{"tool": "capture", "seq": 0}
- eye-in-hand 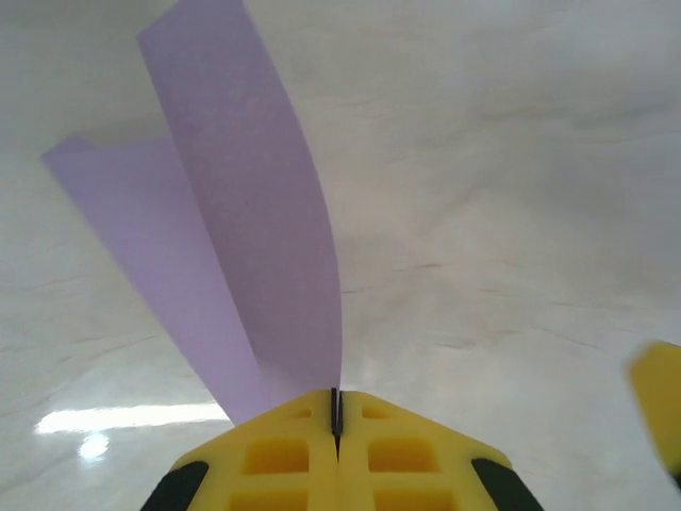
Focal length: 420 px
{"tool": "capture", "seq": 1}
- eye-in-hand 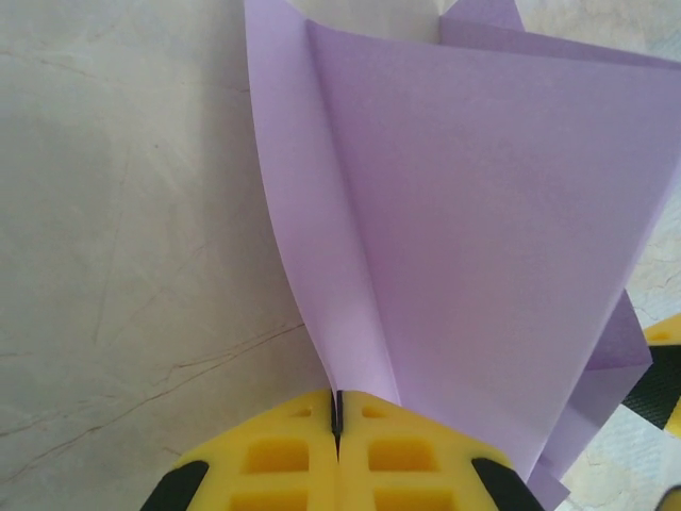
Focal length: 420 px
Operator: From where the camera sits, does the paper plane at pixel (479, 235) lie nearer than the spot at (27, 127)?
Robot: No.
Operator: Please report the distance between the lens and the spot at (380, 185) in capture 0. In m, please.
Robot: 0.203 meters.
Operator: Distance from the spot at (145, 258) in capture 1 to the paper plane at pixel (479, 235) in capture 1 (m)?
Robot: 0.069 meters.
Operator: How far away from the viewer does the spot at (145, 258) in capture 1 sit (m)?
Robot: 0.077 meters.
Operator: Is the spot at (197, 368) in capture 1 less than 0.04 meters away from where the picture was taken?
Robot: No.
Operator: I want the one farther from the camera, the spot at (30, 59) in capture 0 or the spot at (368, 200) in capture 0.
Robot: The spot at (368, 200) in capture 0.
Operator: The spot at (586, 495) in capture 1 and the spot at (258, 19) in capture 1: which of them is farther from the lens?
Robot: The spot at (586, 495) in capture 1.
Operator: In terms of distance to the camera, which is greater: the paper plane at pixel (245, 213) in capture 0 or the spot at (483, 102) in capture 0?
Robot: The spot at (483, 102) in capture 0.
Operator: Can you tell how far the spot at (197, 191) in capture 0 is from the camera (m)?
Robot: 0.177 meters.
